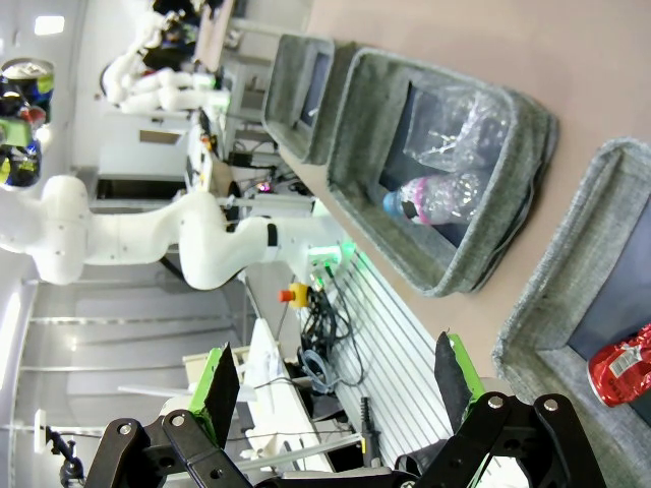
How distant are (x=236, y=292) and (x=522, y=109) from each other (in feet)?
13.91

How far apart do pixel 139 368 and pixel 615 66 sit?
362.8 cm

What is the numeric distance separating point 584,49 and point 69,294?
4.09m

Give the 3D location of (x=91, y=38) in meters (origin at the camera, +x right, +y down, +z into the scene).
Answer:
(-3.269, -3.013, 3.878)

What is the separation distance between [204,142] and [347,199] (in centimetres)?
210.6

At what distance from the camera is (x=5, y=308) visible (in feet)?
7.83

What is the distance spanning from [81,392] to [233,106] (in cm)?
258.1

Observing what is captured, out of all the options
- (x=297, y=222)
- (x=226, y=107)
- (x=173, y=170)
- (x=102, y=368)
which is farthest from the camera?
(x=173, y=170)

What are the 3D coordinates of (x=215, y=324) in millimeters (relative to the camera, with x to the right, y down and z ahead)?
(-1182, 779, 3891)

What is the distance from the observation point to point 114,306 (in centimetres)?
339.9

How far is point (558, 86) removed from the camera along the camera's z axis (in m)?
0.29

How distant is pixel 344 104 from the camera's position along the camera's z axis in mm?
502

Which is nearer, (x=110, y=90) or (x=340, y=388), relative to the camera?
(x=340, y=388)

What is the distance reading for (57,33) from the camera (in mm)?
2929

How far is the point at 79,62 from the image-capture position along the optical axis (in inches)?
157.09

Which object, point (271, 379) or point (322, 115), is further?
point (271, 379)

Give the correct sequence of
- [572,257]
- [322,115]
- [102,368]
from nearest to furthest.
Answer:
[572,257] → [322,115] → [102,368]

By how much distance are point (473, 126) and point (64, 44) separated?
508.6cm

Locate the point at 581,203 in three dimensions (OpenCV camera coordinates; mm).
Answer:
(191, -37, 231)

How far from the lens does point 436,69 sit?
34.7cm

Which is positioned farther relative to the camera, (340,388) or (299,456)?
(340,388)

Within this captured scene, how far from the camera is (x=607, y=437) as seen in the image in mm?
224

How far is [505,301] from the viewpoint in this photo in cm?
37.0
